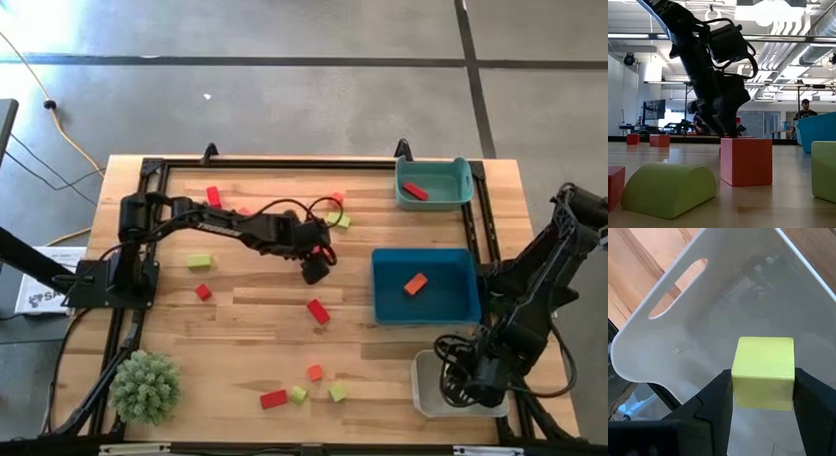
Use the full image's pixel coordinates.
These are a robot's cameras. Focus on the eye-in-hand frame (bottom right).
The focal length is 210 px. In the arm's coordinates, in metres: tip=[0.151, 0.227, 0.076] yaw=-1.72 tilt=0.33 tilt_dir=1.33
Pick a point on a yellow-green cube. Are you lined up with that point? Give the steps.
Yellow-green cube: pixel (764, 373)
Spot straight below the gripper: (762, 378)
Gap right in the image: about 0.003 m
Gap up in the image: about 0.009 m
Image right, in the arm's axes = (cos(yaw), sin(yaw)) = (cos(-1.72), sin(-1.72)) = (-0.149, -0.989)
Image up, in the arm's axes = (-sin(yaw), cos(yaw)) = (0.989, -0.149)
Move = gap right * image right + gap up * image up = 0.003 * (-0.149, -0.989) + 0.009 * (0.989, -0.149) = (0.008, -0.004) m
Target = tip + move = (0.151, 0.227) + (0.008, -0.004) = (0.159, 0.223) m
Length of the move = sqrt(0.008^2 + (-0.004)^2) = 0.009 m
Lined up (within 0.02 m)? 0.009 < 0.02, so yes
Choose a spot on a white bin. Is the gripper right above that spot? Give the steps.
White bin: pixel (693, 297)
Spot straight below the gripper: (762, 378)
Gap right in the image: about -0.092 m
Gap up in the image: about 0.029 m
Image right, in the arm's axes = (cos(yaw), sin(yaw)) = (cos(-1.72), sin(-1.72)) = (-0.149, -0.989)
Image up, in the arm's axes = (-sin(yaw), cos(yaw)) = (0.989, -0.149)
Move = gap right * image right + gap up * image up = -0.092 * (-0.149, -0.989) + 0.029 * (0.989, -0.149) = (0.042, 0.087) m
Target = tip + move = (0.151, 0.227) + (0.042, 0.087) = (0.193, 0.314) m
Length of the move = sqrt(0.042^2 + 0.087^2) = 0.097 m
Lined up (within 0.02 m)? 0.097 >= 0.02, so no
